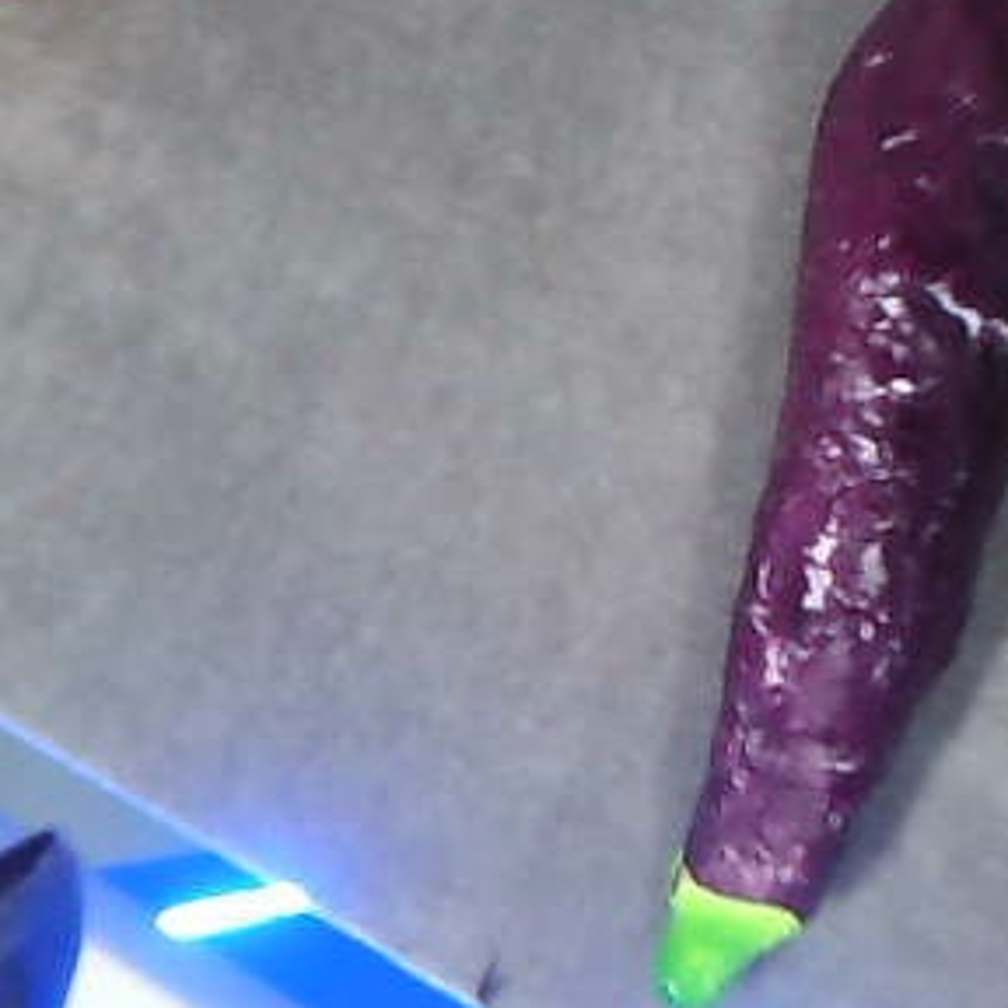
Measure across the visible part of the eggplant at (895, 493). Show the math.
True size ≈ 3.3 cm
Opposite edges: (770, 470), (990, 511)
Size in pixels = √((990 - 770)² + (511 - 470)²) = 224 px
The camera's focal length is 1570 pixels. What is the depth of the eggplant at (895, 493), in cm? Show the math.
Depth = focal length × true size / size in pixels = 1570 × 3.3 / 224 = 23.1 cm
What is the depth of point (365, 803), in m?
0.302
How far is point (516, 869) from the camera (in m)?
0.291
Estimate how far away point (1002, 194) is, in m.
0.216
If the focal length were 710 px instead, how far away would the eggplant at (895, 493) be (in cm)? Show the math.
Depth = focal length × true size / size in pixels = 710 × 3.3 / 224 = 10.5 cm
